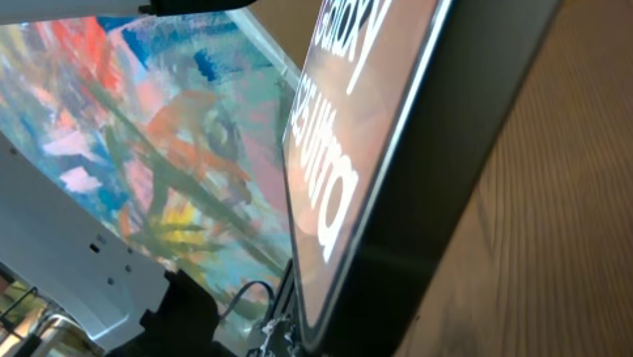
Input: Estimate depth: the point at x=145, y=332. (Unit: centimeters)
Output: 31 centimeters
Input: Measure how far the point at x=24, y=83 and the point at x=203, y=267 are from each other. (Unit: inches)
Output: 28 inches
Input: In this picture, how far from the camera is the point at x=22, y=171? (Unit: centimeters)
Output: 28 centimeters
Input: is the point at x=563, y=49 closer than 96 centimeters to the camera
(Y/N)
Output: Y
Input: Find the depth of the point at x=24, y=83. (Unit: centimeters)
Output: 105 centimeters
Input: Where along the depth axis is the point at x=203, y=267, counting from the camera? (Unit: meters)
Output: 1.32 meters
